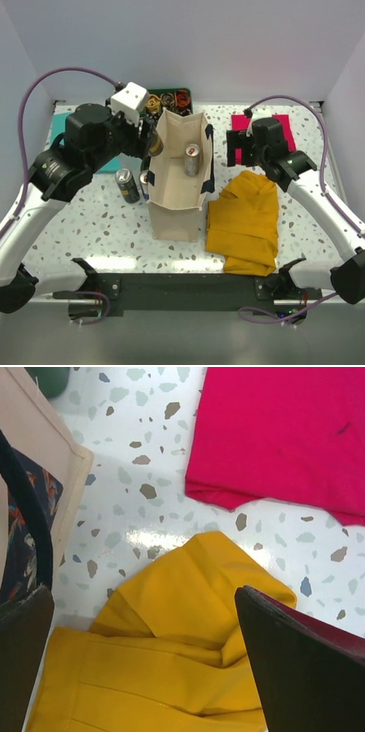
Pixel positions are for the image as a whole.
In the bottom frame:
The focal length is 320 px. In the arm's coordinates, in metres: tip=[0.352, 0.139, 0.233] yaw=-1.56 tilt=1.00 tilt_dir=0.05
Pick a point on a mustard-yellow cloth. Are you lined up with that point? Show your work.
Mustard-yellow cloth: at (204, 623)
Going straight down, the gripper lands at: (154, 594)
Gap right in the picture ≈ 0.052 m
Gap up in the picture ≈ -0.031 m
Picture right, in the arm's axes = (cos(yaw), sin(yaw)) = (cos(-1.56), sin(-1.56)) = (0.011, -1.000)
Picture up, in the arm's axes = (-sin(yaw), cos(yaw)) = (1.000, 0.011)
Move = gap right · picture right + gap up · picture up = 0.052 · (0.011, -1.000) + (-0.031) · (1.000, 0.011) = (-0.030, -0.052) m
Target = tip + move = (0.352, 0.139) + (-0.030, -0.052) = (0.322, 0.087) m
Distance to move = √((-0.030)² + (-0.052)²) = 0.060 m
Lined up (within 0.02 m)? 0.060 ≥ 0.02, so no
